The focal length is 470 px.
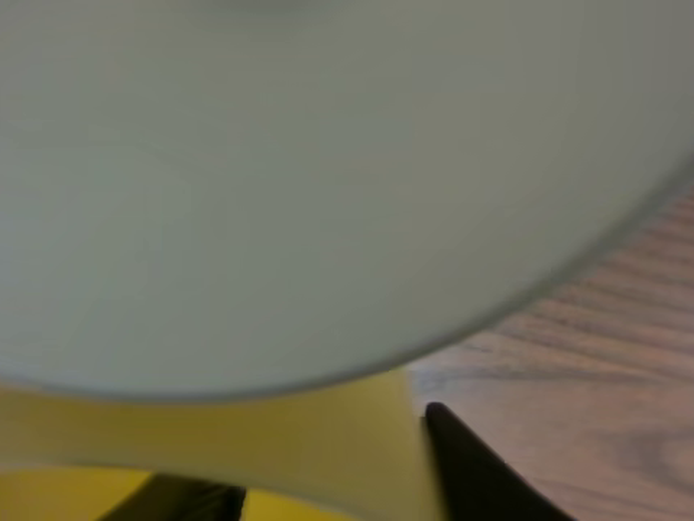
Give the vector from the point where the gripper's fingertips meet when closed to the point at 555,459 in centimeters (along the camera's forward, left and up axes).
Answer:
(10.2, -9.2, -4.8)

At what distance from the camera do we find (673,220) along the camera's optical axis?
0.13 metres

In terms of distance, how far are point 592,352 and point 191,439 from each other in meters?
0.13

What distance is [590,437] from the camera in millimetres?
188

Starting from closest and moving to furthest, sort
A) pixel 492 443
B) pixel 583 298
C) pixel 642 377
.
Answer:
1. pixel 583 298
2. pixel 642 377
3. pixel 492 443

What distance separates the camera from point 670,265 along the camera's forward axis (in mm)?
135

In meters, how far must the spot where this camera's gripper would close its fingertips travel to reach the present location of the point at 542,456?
0.14

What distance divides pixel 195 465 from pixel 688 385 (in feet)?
0.57

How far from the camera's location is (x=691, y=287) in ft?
0.46

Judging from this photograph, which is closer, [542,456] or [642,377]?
[642,377]

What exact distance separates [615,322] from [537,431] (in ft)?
0.20

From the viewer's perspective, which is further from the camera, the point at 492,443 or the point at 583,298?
the point at 492,443

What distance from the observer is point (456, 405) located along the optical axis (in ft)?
0.57

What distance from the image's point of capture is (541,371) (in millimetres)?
162

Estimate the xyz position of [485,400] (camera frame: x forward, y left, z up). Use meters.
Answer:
(0.172, -0.050, -0.050)

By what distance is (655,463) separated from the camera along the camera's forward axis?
20.0 cm

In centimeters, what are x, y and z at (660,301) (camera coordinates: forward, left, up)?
(14.3, -9.3, -1.2)

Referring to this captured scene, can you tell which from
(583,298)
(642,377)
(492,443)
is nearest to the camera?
(583,298)

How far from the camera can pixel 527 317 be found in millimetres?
147

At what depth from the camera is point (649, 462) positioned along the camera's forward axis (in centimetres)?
19.9

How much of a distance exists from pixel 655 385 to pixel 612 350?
0.091 feet

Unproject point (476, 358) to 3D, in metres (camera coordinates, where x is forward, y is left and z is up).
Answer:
(0.158, -0.043, -0.032)

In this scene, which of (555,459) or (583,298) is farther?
(555,459)

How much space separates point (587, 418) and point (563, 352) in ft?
0.14

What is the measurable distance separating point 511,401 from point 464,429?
0.336 feet

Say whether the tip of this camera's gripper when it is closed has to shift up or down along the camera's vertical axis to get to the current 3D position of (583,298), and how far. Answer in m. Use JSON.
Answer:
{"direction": "up", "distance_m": 0.023}
